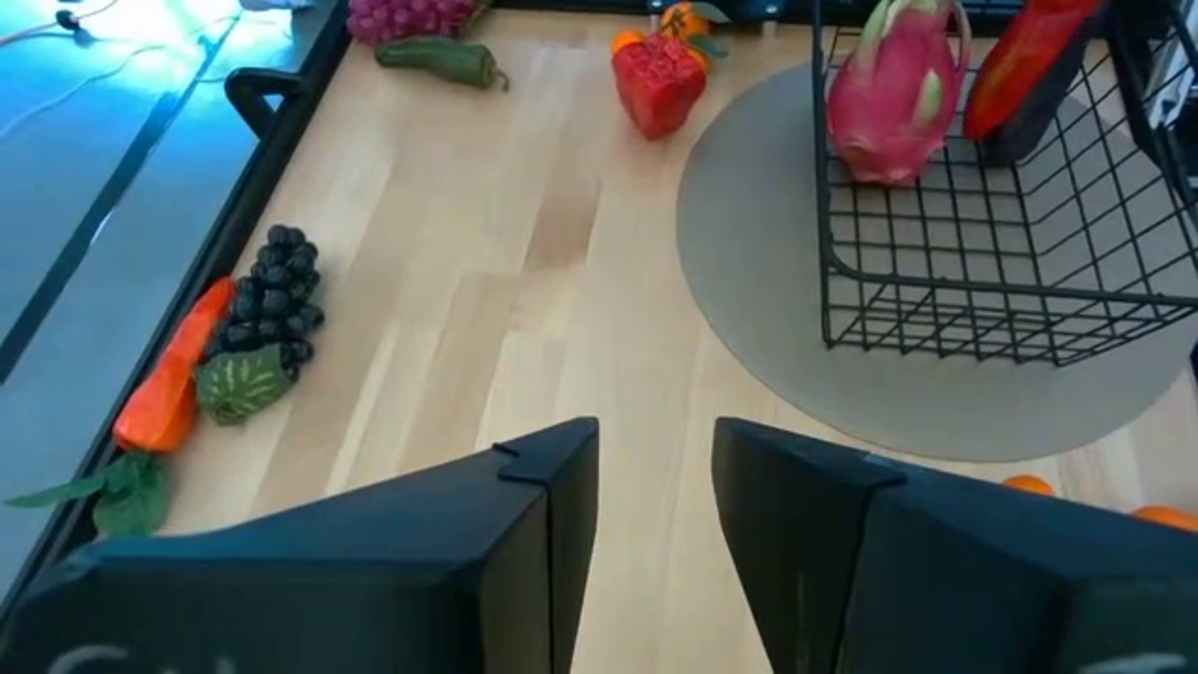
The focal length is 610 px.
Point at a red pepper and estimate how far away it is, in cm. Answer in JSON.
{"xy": [659, 72], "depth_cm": 47.4}
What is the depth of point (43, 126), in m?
1.899
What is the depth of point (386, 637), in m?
0.037
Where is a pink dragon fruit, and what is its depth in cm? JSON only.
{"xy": [901, 77], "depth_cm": 40.5}
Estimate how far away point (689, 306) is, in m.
0.454
